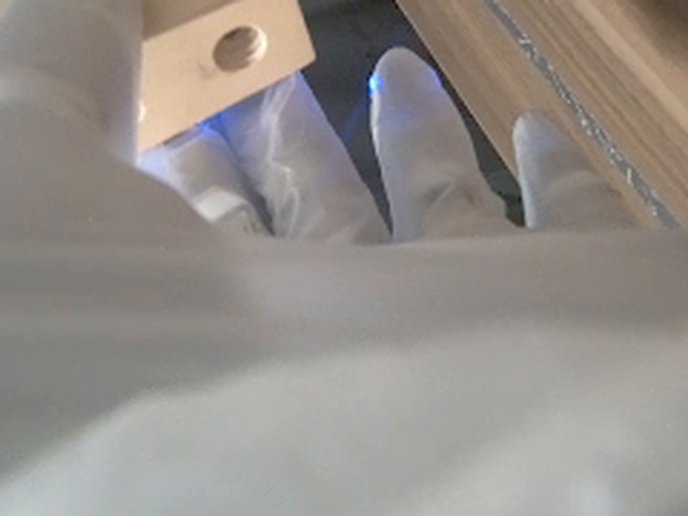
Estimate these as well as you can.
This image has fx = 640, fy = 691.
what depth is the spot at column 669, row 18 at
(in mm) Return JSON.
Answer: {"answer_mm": 190}
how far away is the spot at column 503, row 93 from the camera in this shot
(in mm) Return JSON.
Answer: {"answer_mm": 449}
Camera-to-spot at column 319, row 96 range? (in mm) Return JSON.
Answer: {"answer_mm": 695}
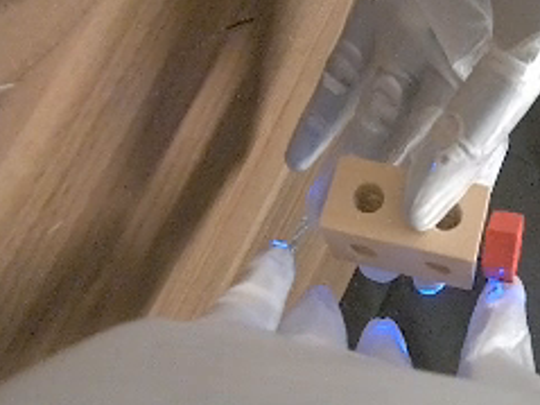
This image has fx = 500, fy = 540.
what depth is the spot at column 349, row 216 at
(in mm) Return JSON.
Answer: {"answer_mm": 185}
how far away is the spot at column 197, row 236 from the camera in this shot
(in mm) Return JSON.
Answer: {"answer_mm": 302}
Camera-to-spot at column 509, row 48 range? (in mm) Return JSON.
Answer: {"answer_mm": 160}
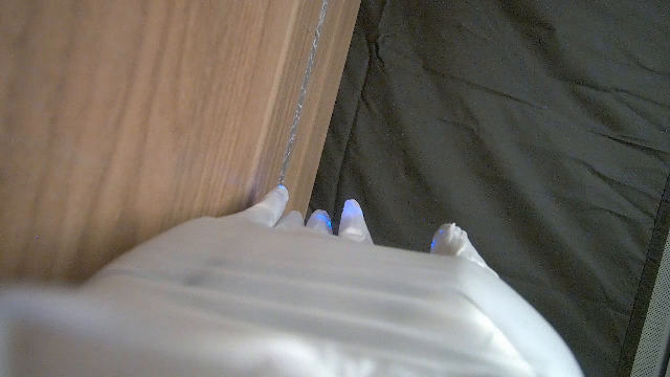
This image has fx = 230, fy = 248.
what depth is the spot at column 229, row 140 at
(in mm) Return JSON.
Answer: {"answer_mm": 149}
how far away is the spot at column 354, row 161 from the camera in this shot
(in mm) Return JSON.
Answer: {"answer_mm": 535}
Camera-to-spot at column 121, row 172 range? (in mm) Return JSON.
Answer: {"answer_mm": 85}
